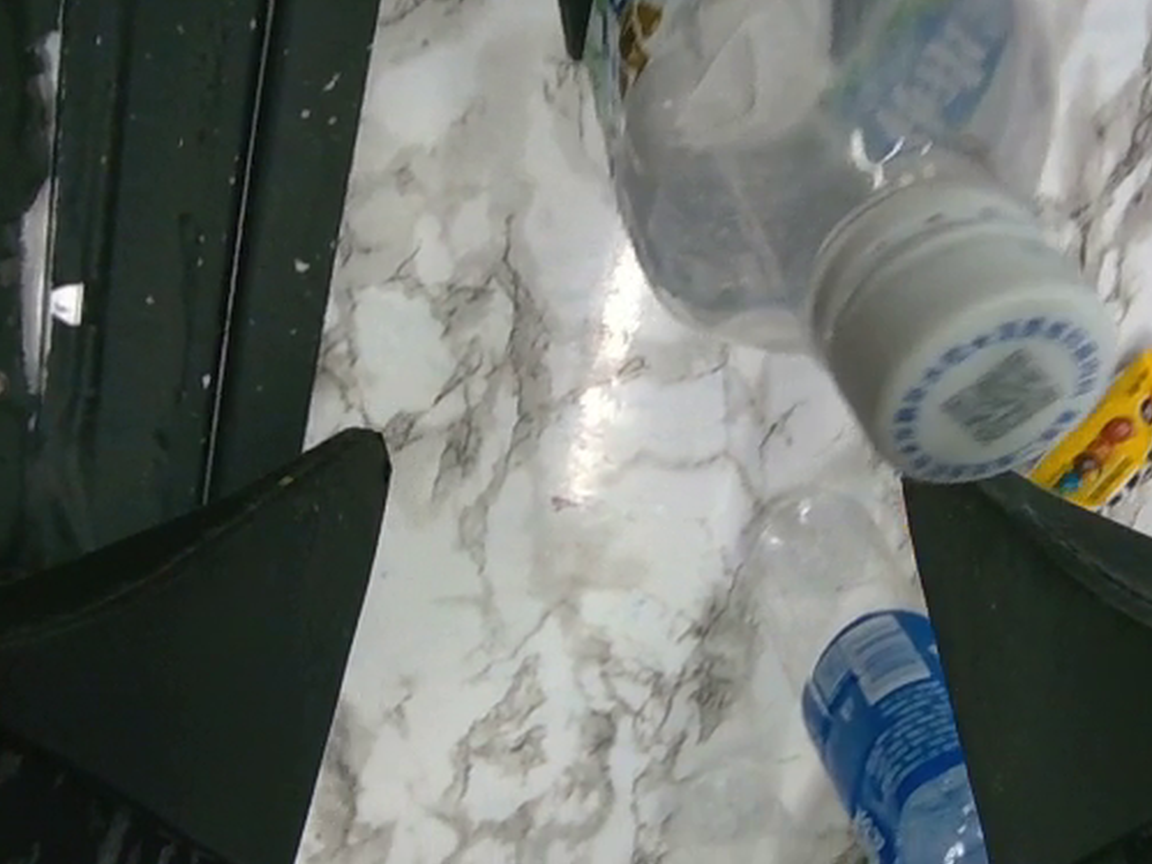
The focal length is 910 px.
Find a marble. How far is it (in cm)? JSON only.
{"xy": [562, 673], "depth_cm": 42.2}
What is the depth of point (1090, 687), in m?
0.080
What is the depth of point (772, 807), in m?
0.469
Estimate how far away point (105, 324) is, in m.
0.342
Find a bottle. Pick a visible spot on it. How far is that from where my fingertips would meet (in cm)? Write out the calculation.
Where the fingertips would meet: pixel (640, 446), depth ≈ 14.9 cm
Bottle: pixel (823, 68), depth ≈ 11.8 cm
Ahead = object depth − fingertip depth = 11.8 − 14.9 = -3.1 cm
Right of the fingertips ≈ 2.5 cm
Down from the fingertips ≈ -5.3 cm
Total distance = √(ahead² + right² + down²) = √((-3.1)² + 2.5² + (-5.3)²) = 6.6 cm
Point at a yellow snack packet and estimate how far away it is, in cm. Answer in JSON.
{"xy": [1141, 426], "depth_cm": 39.5}
